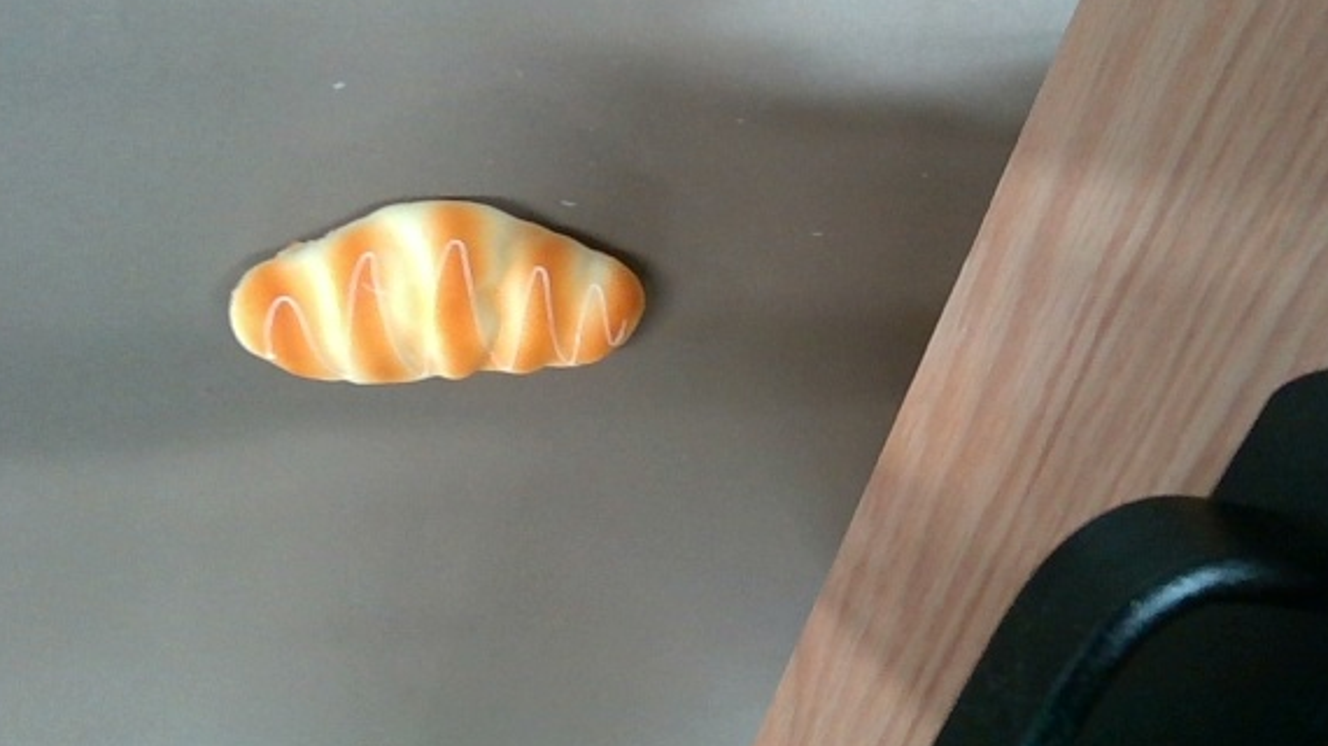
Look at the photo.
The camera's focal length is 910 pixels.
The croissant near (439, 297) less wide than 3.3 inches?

yes

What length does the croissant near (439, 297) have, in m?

0.135 meters

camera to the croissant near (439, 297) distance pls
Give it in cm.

29.4 centimeters

